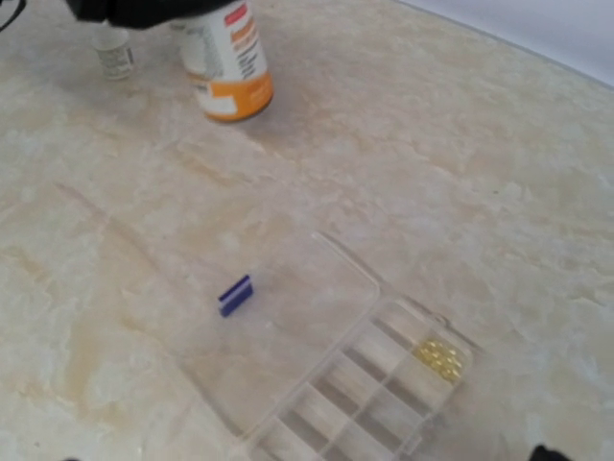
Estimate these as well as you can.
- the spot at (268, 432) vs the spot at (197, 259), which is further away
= spot at (197, 259)
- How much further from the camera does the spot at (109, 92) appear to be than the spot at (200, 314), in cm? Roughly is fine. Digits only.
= 13
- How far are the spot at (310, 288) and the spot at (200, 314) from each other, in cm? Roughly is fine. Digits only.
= 7
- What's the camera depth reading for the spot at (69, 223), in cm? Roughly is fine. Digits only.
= 34
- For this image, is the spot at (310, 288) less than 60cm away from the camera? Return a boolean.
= true
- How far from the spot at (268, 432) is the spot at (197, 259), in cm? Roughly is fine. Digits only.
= 12
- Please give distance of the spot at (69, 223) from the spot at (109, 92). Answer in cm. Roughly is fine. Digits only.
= 15
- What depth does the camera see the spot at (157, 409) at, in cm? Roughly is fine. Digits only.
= 26
